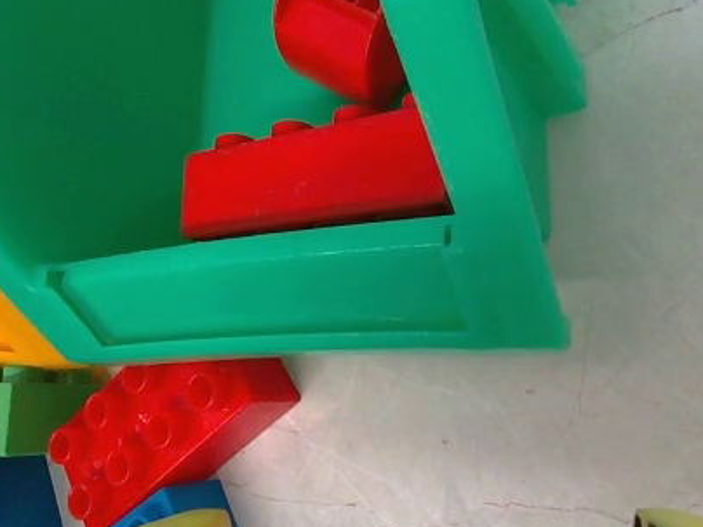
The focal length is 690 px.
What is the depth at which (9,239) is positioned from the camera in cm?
15.0

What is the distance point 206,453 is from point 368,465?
41 millimetres

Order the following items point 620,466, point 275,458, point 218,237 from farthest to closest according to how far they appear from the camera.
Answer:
point 275,458
point 218,237
point 620,466

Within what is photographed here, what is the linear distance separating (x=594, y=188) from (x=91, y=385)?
152 mm

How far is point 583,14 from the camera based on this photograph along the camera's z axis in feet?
0.49

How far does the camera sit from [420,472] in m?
0.15

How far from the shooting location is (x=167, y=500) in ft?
0.55

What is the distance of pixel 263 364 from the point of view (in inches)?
6.73

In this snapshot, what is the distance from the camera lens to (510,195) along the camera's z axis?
0.09 metres

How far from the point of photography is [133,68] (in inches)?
7.23

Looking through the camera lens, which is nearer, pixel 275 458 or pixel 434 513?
pixel 434 513

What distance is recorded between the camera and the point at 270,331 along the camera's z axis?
139 millimetres

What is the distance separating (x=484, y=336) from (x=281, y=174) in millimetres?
55

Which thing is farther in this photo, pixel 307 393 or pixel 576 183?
pixel 307 393

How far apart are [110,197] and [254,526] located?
0.09m

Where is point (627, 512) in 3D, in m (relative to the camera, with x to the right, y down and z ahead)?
(0.054, 0.049, 0.127)

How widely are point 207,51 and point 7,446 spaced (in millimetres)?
121

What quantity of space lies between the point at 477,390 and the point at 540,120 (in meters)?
0.06

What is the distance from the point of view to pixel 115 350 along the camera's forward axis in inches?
6.29

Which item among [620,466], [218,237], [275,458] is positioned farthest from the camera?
[275,458]

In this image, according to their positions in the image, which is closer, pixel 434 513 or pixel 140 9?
pixel 434 513

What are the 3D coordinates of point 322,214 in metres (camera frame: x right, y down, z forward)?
(-0.005, -0.009, 0.136)

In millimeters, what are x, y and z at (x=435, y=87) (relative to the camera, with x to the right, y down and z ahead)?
(11, -22, 86)
